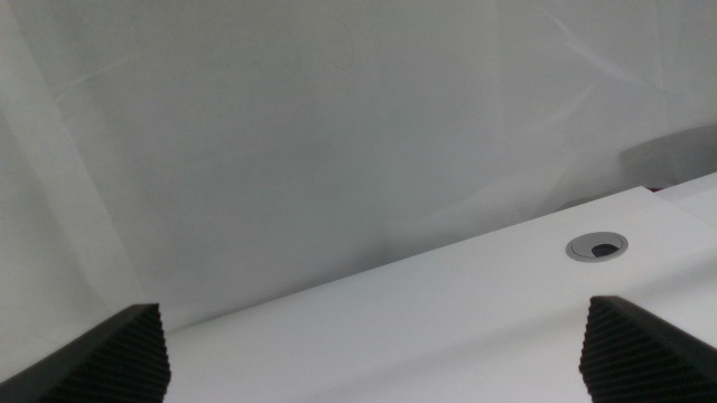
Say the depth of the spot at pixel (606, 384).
It's about 11 centimeters away.
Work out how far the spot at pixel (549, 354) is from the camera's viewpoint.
Approximately 41 centimeters.
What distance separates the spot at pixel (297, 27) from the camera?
I'd say 54 centimeters.
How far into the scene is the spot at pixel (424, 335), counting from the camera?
About 47 centimeters from the camera.
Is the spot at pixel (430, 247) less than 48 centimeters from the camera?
No.
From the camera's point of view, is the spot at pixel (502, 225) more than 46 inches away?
No.
